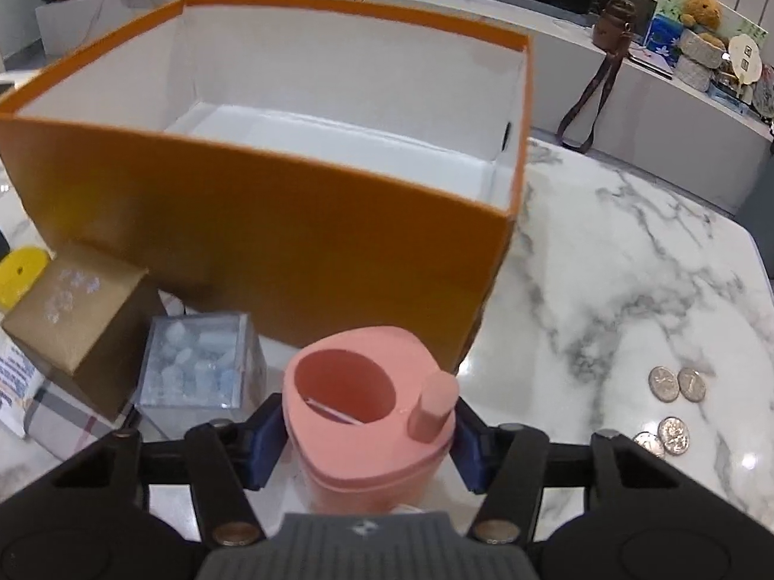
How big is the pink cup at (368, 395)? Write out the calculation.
Real size ~ 5.3 cm
Edges: (348, 331), (402, 503)
Apparent size = sqrt((402 - 348)**2 + (503 - 331)**2) = 180 px
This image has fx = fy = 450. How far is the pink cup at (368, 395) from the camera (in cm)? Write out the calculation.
Distance from the camera = focal length * real size / apparent size = 450 * 5.3 / 180 = 13.2 cm
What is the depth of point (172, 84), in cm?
33.1
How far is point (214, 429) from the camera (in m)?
0.094
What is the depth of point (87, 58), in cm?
23.5
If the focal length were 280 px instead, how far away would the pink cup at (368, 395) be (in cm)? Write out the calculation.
Distance from the camera = focal length * real size / apparent size = 280 * 5.3 / 180 = 8.2 cm
